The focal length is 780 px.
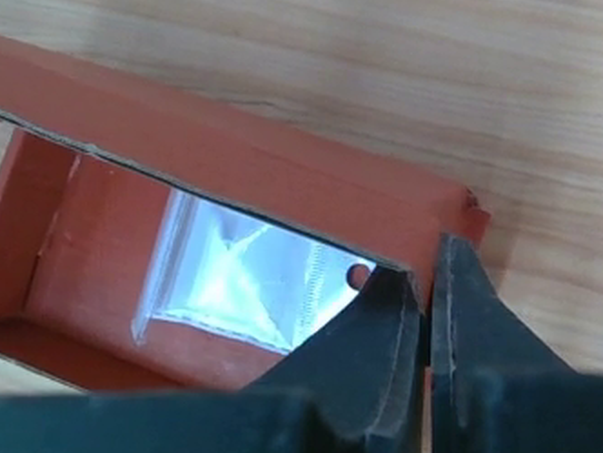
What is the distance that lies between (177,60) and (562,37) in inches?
4.74

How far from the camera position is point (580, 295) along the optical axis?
209mm

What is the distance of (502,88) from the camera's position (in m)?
0.219

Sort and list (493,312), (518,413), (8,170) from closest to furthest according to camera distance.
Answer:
(518,413)
(493,312)
(8,170)

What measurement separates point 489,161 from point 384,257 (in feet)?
0.398

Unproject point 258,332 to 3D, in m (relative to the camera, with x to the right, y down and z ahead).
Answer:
(-0.011, 0.029, 0.226)

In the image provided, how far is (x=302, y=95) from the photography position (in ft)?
0.785

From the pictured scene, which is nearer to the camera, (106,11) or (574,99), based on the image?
(574,99)

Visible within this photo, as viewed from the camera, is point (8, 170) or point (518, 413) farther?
point (8, 170)

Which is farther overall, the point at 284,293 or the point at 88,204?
the point at 88,204

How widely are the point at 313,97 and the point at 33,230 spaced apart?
0.092 m

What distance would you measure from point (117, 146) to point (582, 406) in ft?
0.326

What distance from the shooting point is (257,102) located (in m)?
0.244

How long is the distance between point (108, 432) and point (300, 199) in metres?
0.081

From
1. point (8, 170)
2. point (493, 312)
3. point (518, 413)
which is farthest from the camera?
point (8, 170)

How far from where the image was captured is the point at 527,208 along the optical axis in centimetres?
21.5

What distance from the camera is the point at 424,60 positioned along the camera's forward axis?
227 millimetres

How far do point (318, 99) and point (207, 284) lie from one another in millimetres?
64

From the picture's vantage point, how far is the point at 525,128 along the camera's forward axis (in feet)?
0.709

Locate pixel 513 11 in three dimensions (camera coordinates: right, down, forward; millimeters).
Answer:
(62, -63, 219)

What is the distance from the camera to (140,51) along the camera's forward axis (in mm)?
258

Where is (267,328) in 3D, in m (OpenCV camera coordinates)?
(-0.008, 0.028, 0.225)

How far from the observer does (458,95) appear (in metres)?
0.223
